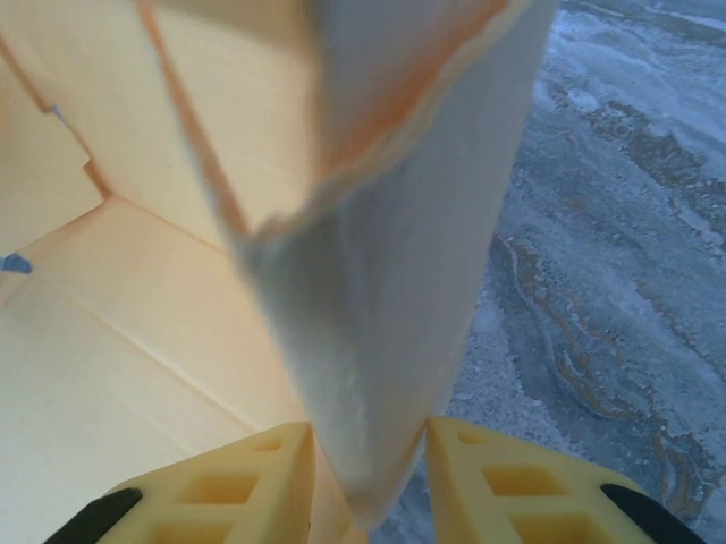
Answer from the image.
Tell me the distance from the camera to the surface at (277, 495). Answer: Approx. 0.063 metres.
From where the camera is, is the surface at (639, 304) the more distant one compared to the surface at (681, 133)? (Y/N) Answer: N.
What's the camera depth reading for the surface at (590, 139)? Answer: Approx. 0.226 metres.
